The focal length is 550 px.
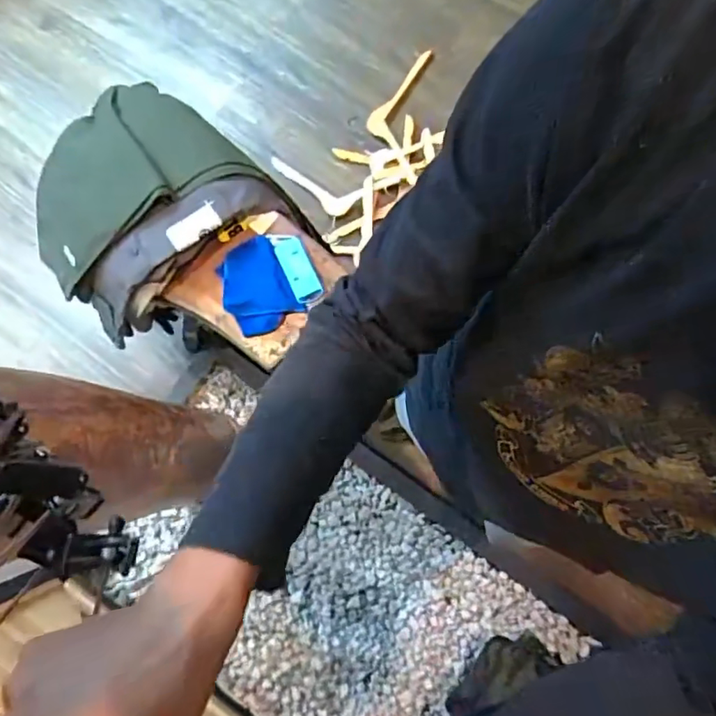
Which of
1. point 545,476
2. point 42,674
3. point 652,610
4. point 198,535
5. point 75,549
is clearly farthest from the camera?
point 652,610

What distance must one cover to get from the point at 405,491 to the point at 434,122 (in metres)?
0.978

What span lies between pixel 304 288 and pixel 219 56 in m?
0.924

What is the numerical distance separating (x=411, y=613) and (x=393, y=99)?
52.68 inches

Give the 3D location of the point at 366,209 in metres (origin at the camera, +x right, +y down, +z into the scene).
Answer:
(0.022, -0.399, 1.479)

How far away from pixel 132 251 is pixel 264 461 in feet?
2.460

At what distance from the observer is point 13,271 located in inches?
58.60

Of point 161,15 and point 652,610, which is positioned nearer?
point 652,610

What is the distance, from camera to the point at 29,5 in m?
1.606

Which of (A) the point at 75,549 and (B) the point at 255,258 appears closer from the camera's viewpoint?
(A) the point at 75,549

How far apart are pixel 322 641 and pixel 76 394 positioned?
92.5cm

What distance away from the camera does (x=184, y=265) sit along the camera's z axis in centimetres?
101.2

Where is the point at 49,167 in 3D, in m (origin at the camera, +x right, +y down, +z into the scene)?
(-0.571, -0.352, 1.018)

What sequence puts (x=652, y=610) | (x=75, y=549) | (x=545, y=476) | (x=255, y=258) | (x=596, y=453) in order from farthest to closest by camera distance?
(x=652, y=610)
(x=255, y=258)
(x=545, y=476)
(x=596, y=453)
(x=75, y=549)

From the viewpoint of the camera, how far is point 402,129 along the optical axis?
151.1cm

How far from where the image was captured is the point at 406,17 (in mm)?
1562

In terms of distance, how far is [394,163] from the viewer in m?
1.482

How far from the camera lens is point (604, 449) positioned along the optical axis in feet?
1.218

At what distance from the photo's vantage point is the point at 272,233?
41.01 inches

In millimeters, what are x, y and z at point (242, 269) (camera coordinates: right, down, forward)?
(-214, -164, 1022)

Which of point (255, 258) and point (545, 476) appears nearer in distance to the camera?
point (545, 476)

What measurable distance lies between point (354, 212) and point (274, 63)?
0.506m

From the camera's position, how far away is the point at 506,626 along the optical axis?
129.1cm
